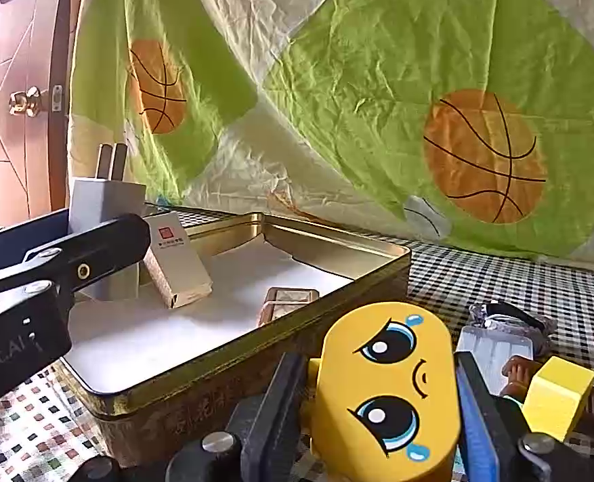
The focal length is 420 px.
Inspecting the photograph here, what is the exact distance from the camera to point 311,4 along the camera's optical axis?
491mm

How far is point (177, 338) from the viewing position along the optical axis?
0.942ft

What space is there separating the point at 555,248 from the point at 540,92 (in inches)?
7.63

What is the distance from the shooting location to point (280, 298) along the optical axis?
1.032 ft

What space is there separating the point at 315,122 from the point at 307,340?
0.37 metres

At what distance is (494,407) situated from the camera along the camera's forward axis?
0.269 feet

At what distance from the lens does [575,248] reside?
0.43m

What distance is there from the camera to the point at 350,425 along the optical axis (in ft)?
0.31

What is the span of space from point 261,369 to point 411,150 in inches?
14.20

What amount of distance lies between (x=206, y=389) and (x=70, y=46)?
825mm

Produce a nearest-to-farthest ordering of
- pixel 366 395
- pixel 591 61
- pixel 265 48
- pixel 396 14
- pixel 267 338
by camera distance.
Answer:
pixel 366 395, pixel 267 338, pixel 591 61, pixel 396 14, pixel 265 48

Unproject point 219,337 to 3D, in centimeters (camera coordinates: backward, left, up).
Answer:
(-29.2, 5.8, -6.8)

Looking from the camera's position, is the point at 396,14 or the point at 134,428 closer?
the point at 134,428

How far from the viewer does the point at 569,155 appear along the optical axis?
0.40 meters

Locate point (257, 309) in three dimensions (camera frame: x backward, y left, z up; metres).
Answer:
(-0.338, 0.033, -0.056)

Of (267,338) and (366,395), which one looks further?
(267,338)

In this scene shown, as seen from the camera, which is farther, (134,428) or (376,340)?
(134,428)

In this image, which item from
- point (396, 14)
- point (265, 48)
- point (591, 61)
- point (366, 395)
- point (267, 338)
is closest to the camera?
point (366, 395)

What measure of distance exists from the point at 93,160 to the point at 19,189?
0.29 meters

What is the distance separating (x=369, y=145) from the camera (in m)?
0.51

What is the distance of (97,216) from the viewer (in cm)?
15.0

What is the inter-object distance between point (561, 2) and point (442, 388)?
0.49 meters

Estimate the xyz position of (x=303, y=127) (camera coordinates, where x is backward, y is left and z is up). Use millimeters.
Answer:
(-557, -5, 155)
